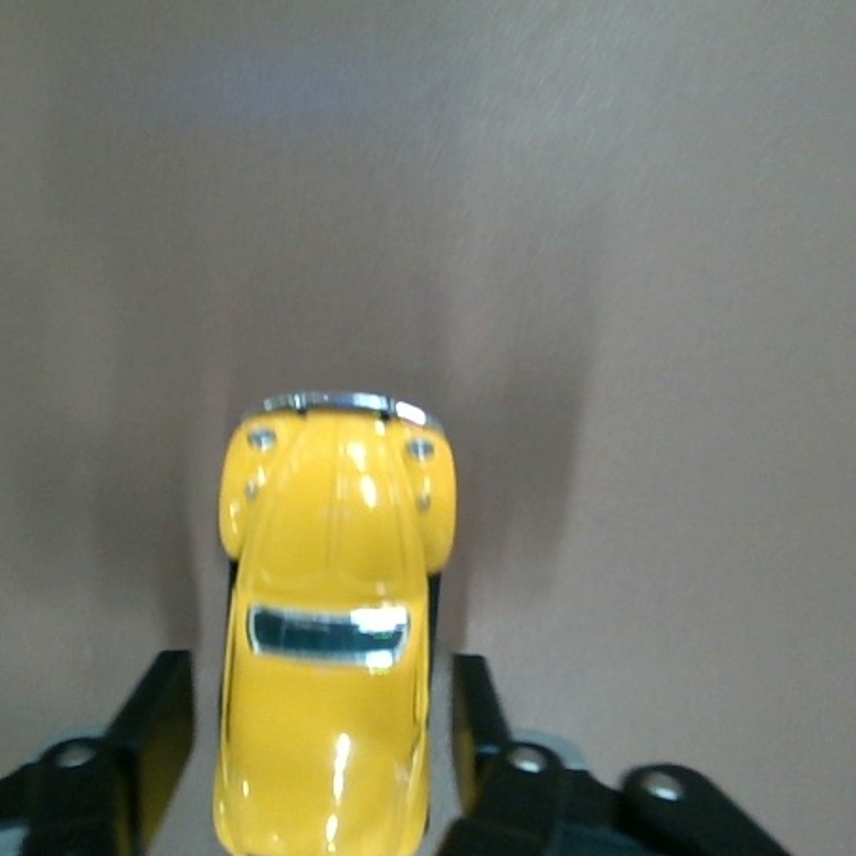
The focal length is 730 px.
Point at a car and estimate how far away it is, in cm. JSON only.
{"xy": [334, 630], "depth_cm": 12.9}
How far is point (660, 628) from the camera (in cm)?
16.4
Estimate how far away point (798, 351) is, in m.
0.155
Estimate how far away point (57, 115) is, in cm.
14.4
